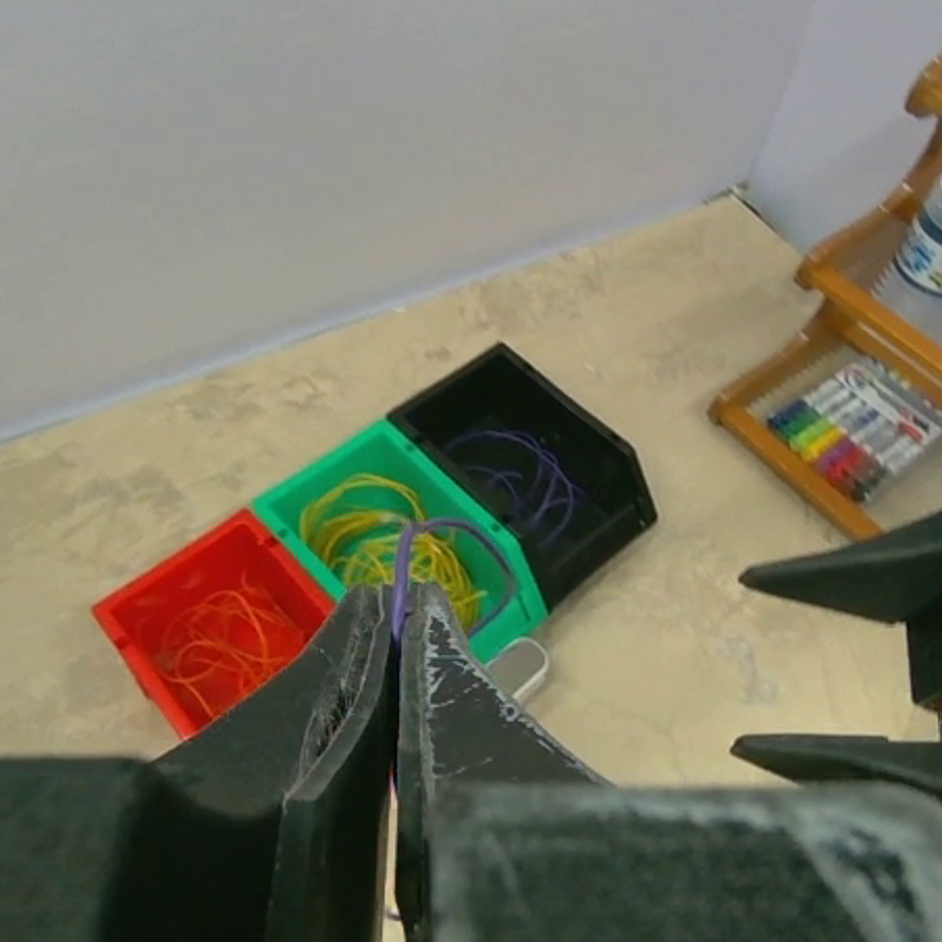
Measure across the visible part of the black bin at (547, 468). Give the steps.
True size ≈ 18.3 cm
Opposite edges: (456, 370), (612, 554)
Apparent size = √((612 - 456)² + (554 - 370)²) = 241 px
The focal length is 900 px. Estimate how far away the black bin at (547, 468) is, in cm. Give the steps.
Depth = focal length × true size / apparent size = 900 × 18.3 / 241 = 68.3 cm
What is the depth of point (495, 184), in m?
0.806
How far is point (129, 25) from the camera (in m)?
0.552
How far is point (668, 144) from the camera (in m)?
0.881
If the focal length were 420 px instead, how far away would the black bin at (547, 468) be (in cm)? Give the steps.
Depth = focal length × true size / apparent size = 420 × 18.3 / 241 = 31.9 cm
